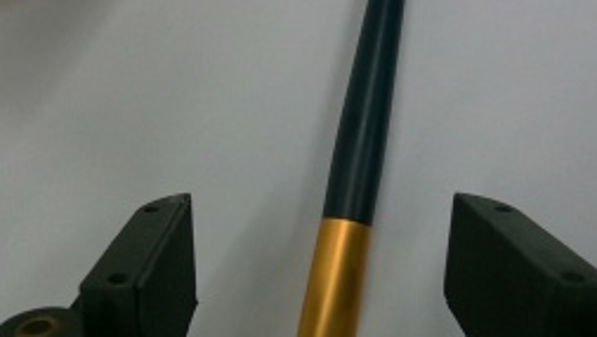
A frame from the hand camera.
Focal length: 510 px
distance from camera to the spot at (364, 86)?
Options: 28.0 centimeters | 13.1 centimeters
13.1 centimeters
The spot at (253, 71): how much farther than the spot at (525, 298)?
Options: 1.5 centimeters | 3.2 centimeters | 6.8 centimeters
6.8 centimeters
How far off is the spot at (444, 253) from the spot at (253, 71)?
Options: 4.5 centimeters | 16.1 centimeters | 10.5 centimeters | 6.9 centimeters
6.9 centimeters
